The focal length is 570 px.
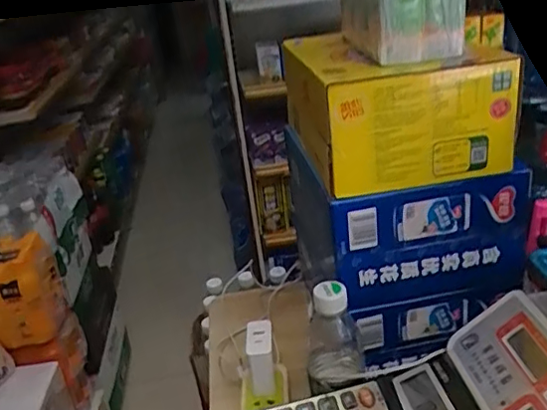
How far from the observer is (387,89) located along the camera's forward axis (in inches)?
19.58

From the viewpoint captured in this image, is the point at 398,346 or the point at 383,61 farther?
the point at 398,346

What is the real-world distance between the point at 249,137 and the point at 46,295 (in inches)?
25.69

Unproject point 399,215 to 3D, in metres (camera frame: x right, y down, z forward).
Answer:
(0.123, 0.010, 0.558)

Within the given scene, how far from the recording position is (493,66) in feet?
1.638

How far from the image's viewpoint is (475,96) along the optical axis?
0.509m

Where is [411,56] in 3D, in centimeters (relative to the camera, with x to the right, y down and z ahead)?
(12.4, -13.4, 51.4)

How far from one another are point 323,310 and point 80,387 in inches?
45.78

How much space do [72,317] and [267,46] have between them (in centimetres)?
86.1

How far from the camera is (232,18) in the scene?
1.434 metres

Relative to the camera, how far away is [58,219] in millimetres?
1551

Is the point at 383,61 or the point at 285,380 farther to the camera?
the point at 285,380

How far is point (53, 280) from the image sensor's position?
4.478 feet

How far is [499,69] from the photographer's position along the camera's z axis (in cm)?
49.9

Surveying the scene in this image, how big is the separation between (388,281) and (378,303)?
0.090 feet

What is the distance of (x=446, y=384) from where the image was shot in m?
0.512

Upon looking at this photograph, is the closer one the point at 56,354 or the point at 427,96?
the point at 427,96

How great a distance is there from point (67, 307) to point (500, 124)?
125.7 centimetres

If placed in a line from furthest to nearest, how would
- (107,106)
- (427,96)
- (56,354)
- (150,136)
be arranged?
(150,136) > (107,106) > (56,354) > (427,96)

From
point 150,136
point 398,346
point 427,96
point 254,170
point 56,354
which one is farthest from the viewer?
point 150,136

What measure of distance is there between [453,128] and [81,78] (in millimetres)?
1585

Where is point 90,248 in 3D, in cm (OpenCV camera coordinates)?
(-56.1, 13.2, 174.2)

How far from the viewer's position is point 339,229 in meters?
0.557
